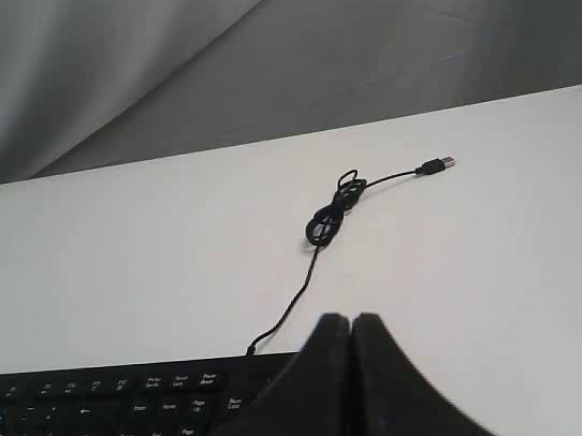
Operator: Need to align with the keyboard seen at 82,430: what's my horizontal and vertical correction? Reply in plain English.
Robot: 0.155 m left and 0.148 m down to line up with the keyboard seen at 82,430.
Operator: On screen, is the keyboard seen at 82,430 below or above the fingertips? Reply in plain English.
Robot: In the photo, the keyboard seen at 82,430 is below the fingertips.
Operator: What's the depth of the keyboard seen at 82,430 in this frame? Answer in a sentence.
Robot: It's 0.318 m away.
